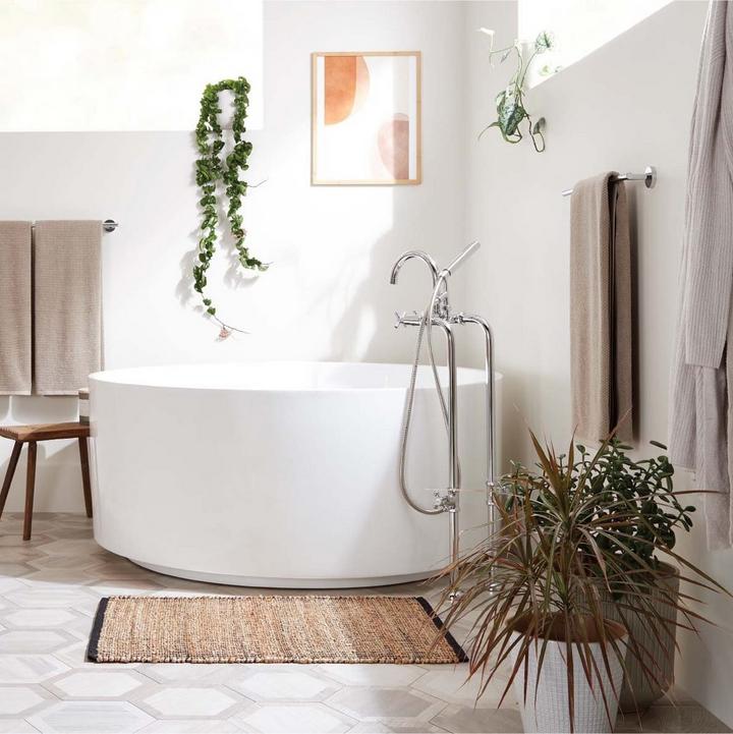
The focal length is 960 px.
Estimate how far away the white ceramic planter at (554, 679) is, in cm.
183.2
